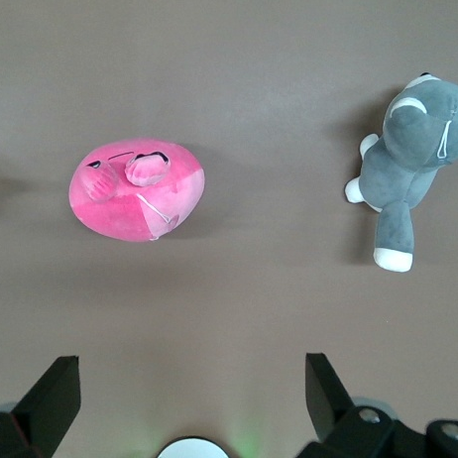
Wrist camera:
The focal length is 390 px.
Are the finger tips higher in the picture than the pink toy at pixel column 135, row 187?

No.

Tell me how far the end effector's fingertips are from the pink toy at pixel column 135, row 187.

33.9 cm.

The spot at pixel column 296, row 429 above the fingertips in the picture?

No.

